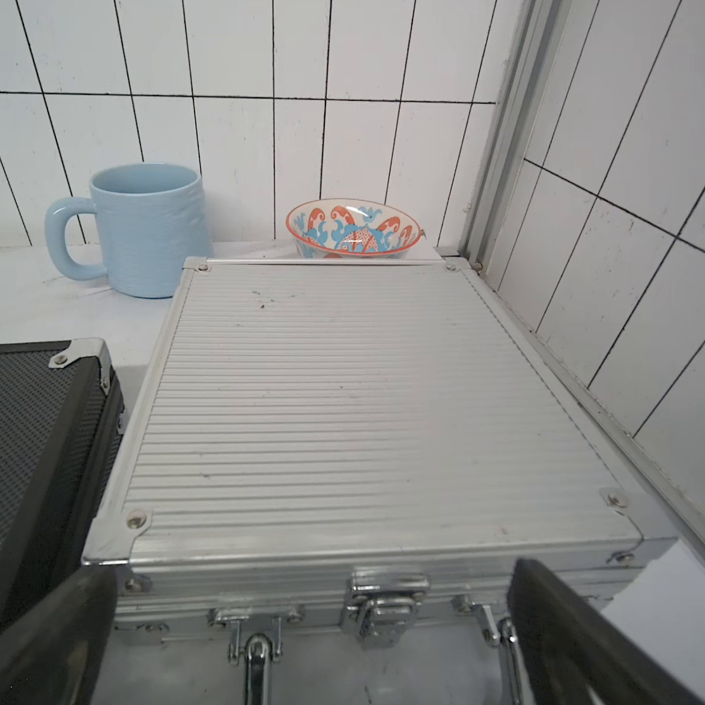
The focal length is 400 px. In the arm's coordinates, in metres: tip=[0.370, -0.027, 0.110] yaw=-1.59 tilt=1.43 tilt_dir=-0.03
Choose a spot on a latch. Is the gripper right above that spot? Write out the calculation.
Latch: at (382, 602)
Where the gripper would land: (308, 644)
Offset right in the picture ~ 0.027 m
Offset up in the picture ~ 0.022 m
Picture right, in the arm's axes = (cos(yaw), sin(yaw)) = (cos(-1.59), sin(-1.59)) = (-0.019, -1.000)
Picture up, in the arm's axes = (-sin(yaw), cos(yaw)) = (1.000, -0.019)
Move = offset right * picture right + offset up * picture up = 0.027 * (-0.019, -1.000) + 0.022 * (1.000, -0.019) = (0.021, -0.027) m
Goal = tip + move = (0.370, -0.027) + (0.021, -0.027) = (0.391, -0.054) m
Length of the move = sqrt(0.021**2 + (-0.027)**2) = 0.034 m
Lined up (within 0.02 m)? 0.034 >= 0.02, so no
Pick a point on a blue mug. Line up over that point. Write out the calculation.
Blue mug: at (146, 202)
Where the gripper would land: (308, 644)
Offset right in the picture ~ -0.133 m
Offset up in the picture ~ 0.273 m
Picture right, in the arm's axes = (cos(yaw), sin(yaw)) = (cos(-1.59), sin(-1.59)) = (-0.019, -1.000)
Picture up, in the arm's axes = (-sin(yaw), cos(yaw)) = (1.000, -0.019)
Move = offset right * picture right + offset up * picture up = -0.133 * (-0.019, -1.000) + 0.273 * (1.000, -0.019) = (0.276, 0.128) m
Goal = tip + move = (0.370, -0.027) + (0.276, 0.128) = (0.646, 0.101) m
Length of the move = sqrt(0.276**2 + 0.128**2) = 0.304 m
Lined up already (within 0.02 m)? 0.304 >= 0.02, so no
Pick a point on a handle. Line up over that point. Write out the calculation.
Handle: at (66, 207)
Where the gripper would land: (308, 644)
Offset right in the picture ~ -0.197 m
Offset up in the picture ~ 0.272 m
Picture right, in the arm's axes = (cos(yaw), sin(yaw)) = (cos(-1.59), sin(-1.59)) = (-0.019, -1.000)
Picture up, in the arm's axes = (-sin(yaw), cos(yaw)) = (1.000, -0.019)
Move = offset right * picture right + offset up * picture up = -0.197 * (-0.019, -1.000) + 0.272 * (1.000, -0.019) = (0.276, 0.192) m
Goal = tip + move = (0.370, -0.027) + (0.276, 0.192) = (0.646, 0.165) m
Length of the move = sqrt(0.276**2 + 0.192**2) = 0.336 m
Lined up already (within 0.02 m)? 0.336 >= 0.02, so no
